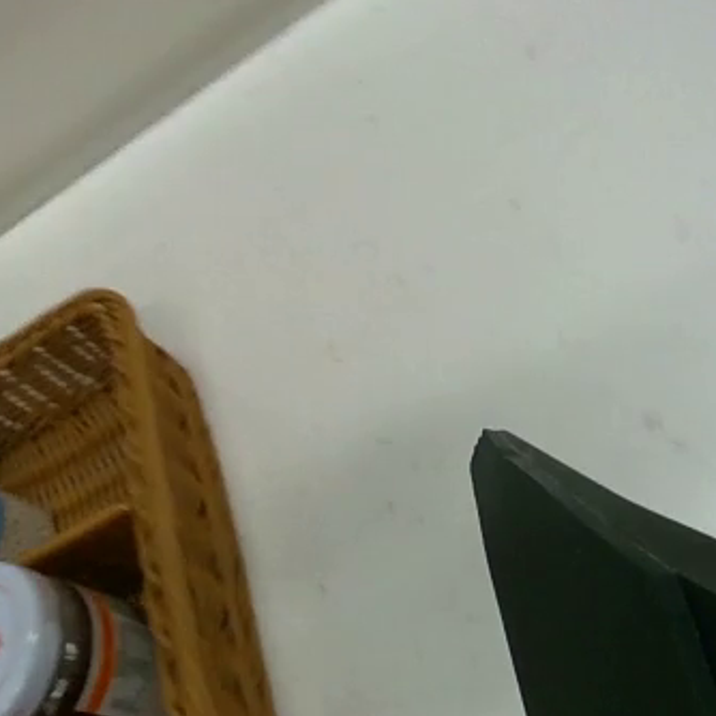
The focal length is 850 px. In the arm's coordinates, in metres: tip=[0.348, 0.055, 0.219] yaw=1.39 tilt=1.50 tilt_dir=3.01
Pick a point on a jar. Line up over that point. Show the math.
Jar: at (48, 648)
Where the gripper would land: (565, 678)
Offset right in the picture: about -0.143 m
Offset up in the picture: about 0.011 m
Picture right, in the arm's axes = (cos(yaw), sin(yaw)) = (cos(1.39), sin(1.39)) = (0.180, 0.984)
Picture up, in the arm's axes = (-sin(yaw), cos(yaw)) = (-0.984, 0.180)
Move = offset right * picture right + offset up * picture up = -0.143 * (0.180, 0.984) + 0.011 * (-0.984, 0.180) = (-0.037, -0.139) m
New position = tip + move = (0.348, 0.055) + (-0.037, -0.139) = (0.311, -0.084) m
Length of the move = sqrt((-0.037)^2 + (-0.139)^2) = 0.144 m
Lined up already (within 0.02 m)? 0.144 >= 0.02, so no
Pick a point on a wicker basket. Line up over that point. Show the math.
Wicker basket: at (86, 412)
Where the gripper would land: (565, 678)
Offset right in the picture: about -0.217 m
Offset up in the picture: about 0.166 m
Picture right, in the arm's axes = (cos(yaw), sin(yaw)) = (cos(1.39), sin(1.39)) = (0.180, 0.984)
Picture up, in the arm's axes = (-sin(yaw), cos(yaw)) = (-0.984, 0.180)
Move = offset right * picture right + offset up * picture up = -0.217 * (0.180, 0.984) + 0.166 * (-0.984, 0.180) = (-0.202, -0.184) m
New position = tip + move = (0.348, 0.055) + (-0.202, -0.184) = (0.146, -0.129) m
Length of the move = sqrt((-0.202)^2 + (-0.184)^2) = 0.273 m
Lined up already (within 0.02 m)? 0.273 >= 0.02, so no
